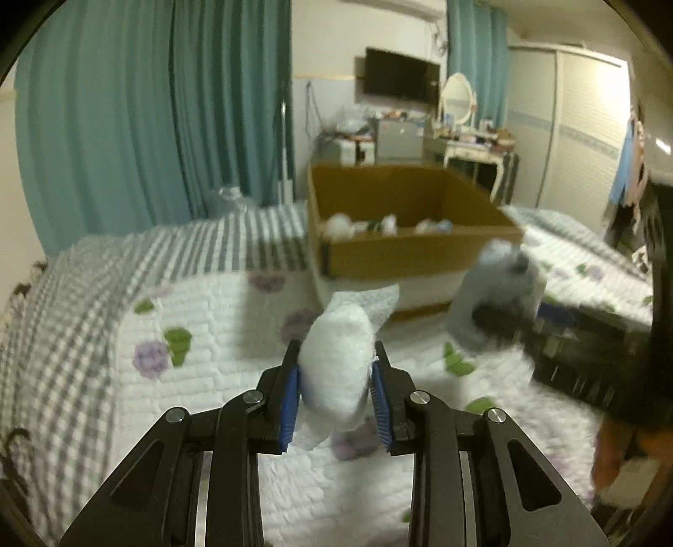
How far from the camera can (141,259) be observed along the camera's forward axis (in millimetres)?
306

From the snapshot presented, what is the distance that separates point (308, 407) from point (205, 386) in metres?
0.14

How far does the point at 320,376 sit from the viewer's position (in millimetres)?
94

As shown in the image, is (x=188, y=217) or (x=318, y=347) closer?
(x=318, y=347)

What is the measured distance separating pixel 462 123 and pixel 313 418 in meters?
2.58

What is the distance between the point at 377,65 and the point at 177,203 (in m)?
1.79

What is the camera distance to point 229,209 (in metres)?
1.30

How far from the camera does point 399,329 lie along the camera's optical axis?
0.844 feet

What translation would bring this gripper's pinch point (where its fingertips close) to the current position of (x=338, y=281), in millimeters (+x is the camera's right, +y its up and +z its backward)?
(4, 35, -75)

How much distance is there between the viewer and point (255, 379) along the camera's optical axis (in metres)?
0.20

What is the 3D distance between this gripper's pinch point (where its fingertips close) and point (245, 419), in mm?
70

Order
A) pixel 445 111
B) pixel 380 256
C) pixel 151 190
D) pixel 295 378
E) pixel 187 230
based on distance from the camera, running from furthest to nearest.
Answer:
1. pixel 445 111
2. pixel 151 190
3. pixel 187 230
4. pixel 380 256
5. pixel 295 378

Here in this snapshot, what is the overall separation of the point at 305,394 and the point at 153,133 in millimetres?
1656

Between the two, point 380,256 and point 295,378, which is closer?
point 295,378

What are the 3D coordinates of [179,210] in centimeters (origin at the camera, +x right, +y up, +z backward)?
(-107.8, 49.6, -152.8)

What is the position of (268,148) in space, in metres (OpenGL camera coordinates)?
(-0.506, 1.021, -1.760)

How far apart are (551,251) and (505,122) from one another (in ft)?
8.69

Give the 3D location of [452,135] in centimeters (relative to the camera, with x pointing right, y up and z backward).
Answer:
(96.1, 119.4, -171.0)

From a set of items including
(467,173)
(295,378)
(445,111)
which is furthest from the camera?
(467,173)

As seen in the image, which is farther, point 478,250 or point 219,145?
point 219,145

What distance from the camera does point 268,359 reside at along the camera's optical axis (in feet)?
0.73

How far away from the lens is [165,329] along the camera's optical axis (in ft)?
0.71

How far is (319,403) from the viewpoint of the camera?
91mm

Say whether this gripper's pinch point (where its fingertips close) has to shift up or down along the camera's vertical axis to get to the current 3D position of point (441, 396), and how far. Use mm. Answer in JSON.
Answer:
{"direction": "down", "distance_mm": 71}

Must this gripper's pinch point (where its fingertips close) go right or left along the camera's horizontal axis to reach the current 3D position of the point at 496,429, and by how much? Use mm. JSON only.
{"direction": "right", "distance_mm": 47}

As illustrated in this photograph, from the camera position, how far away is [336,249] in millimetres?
185

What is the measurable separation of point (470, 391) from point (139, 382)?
0.31 meters
